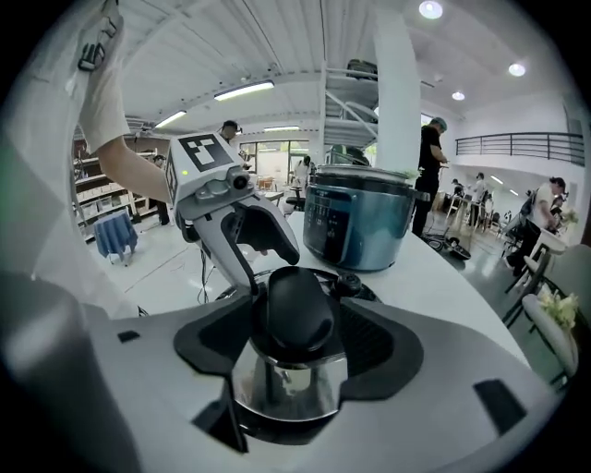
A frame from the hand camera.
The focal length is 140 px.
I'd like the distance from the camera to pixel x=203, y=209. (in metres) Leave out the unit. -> 0.13
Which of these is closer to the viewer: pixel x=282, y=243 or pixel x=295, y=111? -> pixel x=282, y=243
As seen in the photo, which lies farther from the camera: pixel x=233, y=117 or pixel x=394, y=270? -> pixel x=233, y=117
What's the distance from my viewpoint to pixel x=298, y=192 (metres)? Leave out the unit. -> 2.72
